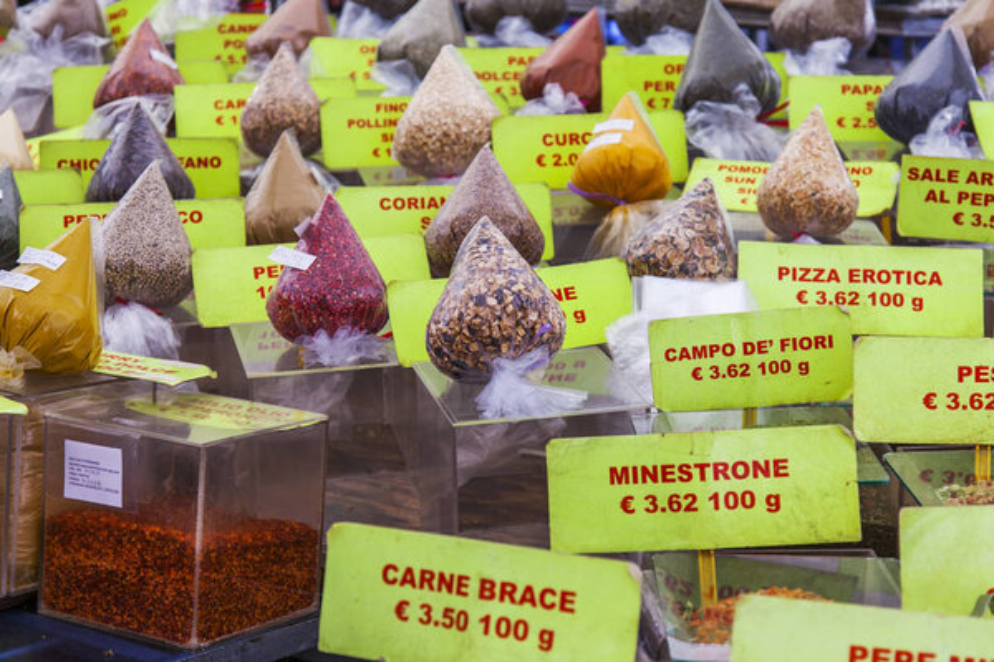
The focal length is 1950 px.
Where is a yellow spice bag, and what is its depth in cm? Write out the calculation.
Pixel: (623, 159)
Endpoints: (605, 206), (640, 101)
Size in pixels = sqrt((640 - 605)**2 + (206 - 101)**2) = 111 px
True size ~ 7.7 cm
Depth = focal length * true size / size in pixels = 1950 * 7.7 / 111 = 135.3 cm
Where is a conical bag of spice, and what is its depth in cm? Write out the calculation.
Pixel: (328, 282)
Endpoints: (315, 335), (340, 206)
Size in pixels = sqrt((340 - 315)**2 + (335 - 206)**2) = 131 px
True size ~ 7.8 cm
Depth = focal length * true size / size in pixels = 1950 * 7.8 / 131 = 116.1 cm
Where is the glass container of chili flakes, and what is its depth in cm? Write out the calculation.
Pixel: (181, 515)
Endpoints: (45, 508), (320, 518)
Size in pixels = sqrt((320 - 45)**2 + (518 - 508)**2) = 275 px
True size ~ 14.4 cm
Depth = focal length * true size / size in pixels = 1950 * 14.4 / 275 = 102.1 cm
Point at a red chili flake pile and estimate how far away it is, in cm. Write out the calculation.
Pixel: (166, 566)
Endpoints: (47, 566), (315, 576)
Size in pixels = sqrt((315 - 47)**2 + (576 - 566)**2) = 268 px
True size ~ 14.0 cm
Depth = focal length * true size / size in pixels = 1950 * 14.0 / 268 = 101.9 cm
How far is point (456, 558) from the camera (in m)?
0.92
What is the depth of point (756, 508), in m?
0.99
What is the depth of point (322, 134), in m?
1.54
